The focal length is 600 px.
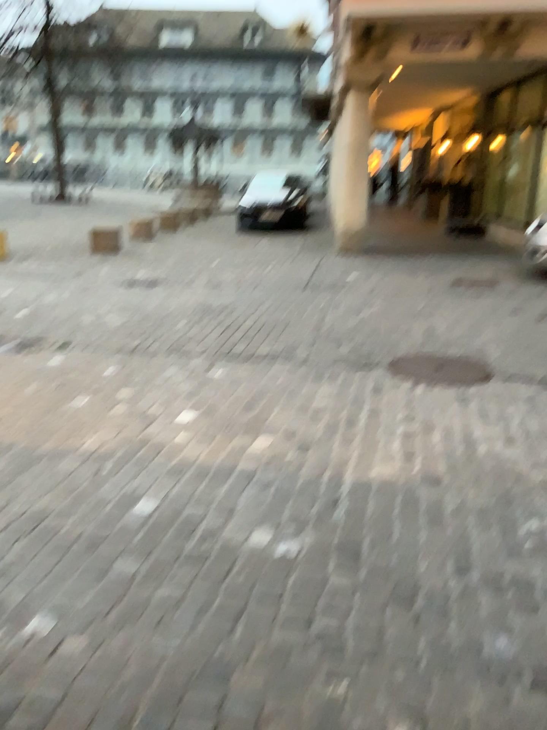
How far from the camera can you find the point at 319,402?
363cm

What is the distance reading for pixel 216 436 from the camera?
3.17 meters

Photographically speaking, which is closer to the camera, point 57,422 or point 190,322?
point 57,422

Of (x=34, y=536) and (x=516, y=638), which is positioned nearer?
(x=516, y=638)

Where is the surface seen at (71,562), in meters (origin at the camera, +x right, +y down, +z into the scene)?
(-0.70, 0.72, 2.12)

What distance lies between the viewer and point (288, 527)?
2.34 m

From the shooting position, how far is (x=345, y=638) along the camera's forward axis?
5.83 feet

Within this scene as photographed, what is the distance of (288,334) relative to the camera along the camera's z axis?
15.4ft

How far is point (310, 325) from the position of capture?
4.84 metres

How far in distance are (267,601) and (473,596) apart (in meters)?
0.68

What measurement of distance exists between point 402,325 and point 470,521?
2668mm

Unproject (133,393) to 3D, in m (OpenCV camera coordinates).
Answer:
(-0.85, 0.23, 3.72)

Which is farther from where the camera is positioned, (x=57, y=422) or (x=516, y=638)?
(x=57, y=422)

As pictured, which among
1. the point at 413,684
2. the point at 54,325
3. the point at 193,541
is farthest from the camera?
the point at 54,325

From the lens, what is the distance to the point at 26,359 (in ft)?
14.0

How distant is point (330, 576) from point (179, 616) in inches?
20.8

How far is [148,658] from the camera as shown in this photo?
167 cm

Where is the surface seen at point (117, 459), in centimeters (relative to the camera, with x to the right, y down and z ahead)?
(-75, 49, 292)

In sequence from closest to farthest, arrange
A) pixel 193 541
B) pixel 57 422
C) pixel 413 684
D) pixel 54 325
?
pixel 413 684 < pixel 193 541 < pixel 57 422 < pixel 54 325

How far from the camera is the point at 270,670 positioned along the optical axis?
164 cm

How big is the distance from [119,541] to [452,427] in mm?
1916

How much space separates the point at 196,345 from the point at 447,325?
203cm

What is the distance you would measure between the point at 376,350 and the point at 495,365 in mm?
837
